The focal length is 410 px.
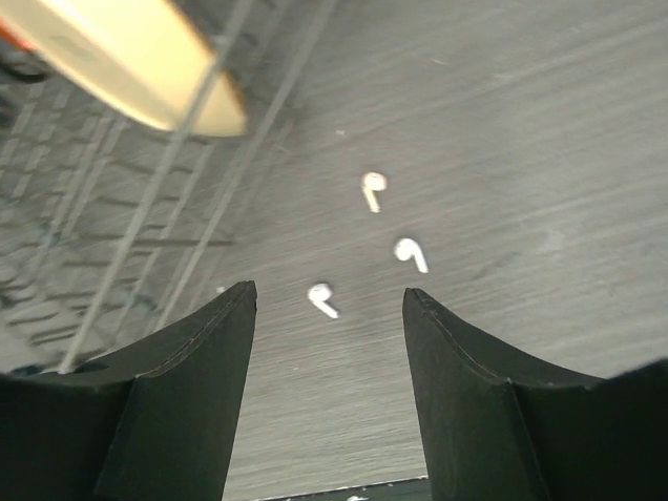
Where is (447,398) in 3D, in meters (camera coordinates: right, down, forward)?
(0.025, 0.033, 0.091)

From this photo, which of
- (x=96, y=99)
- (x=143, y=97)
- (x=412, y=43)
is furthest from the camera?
(x=96, y=99)

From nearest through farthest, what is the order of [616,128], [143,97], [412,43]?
[143,97], [616,128], [412,43]

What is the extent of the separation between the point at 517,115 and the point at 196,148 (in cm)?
26.7

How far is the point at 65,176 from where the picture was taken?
0.39m

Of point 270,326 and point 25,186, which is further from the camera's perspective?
point 25,186

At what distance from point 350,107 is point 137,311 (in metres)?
0.27

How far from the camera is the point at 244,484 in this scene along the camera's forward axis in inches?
14.29

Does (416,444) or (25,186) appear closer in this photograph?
(416,444)

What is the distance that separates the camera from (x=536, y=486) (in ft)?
0.19

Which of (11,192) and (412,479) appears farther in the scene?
(11,192)

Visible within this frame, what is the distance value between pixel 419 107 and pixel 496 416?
29.9cm

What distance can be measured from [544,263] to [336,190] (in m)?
0.17

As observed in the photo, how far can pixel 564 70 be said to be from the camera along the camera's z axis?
30.1 cm

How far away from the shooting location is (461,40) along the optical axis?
0.32m

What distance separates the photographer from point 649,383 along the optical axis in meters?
0.04

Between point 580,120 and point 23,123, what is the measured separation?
0.49m

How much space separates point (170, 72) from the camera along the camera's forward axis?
0.679ft

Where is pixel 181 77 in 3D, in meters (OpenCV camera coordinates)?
(-0.078, -0.089, 0.209)

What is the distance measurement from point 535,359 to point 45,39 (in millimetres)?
319

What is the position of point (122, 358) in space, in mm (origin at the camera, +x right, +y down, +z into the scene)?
(-42, 22, 81)

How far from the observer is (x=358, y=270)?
338 millimetres

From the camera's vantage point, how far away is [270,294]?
356mm
